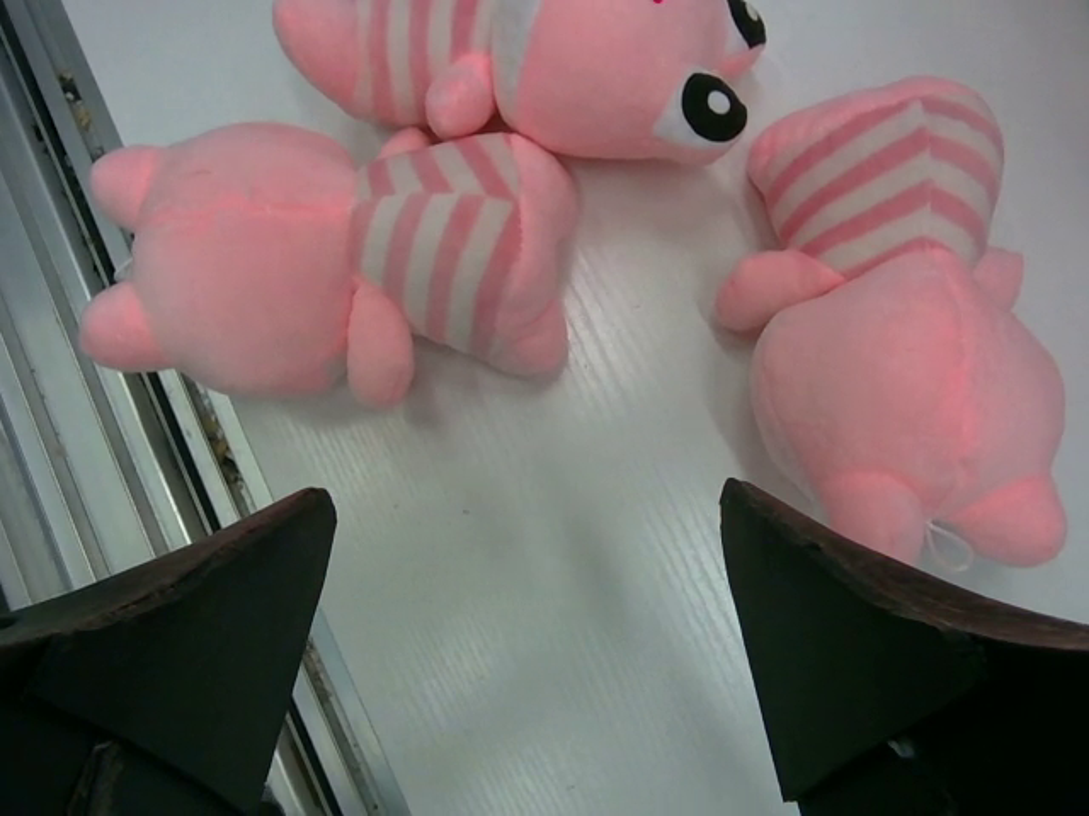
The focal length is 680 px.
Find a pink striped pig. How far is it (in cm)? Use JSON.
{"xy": [591, 77], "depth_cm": 24.8}
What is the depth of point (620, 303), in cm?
31.2
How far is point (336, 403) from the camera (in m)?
0.31
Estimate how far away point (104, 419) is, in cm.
32.0
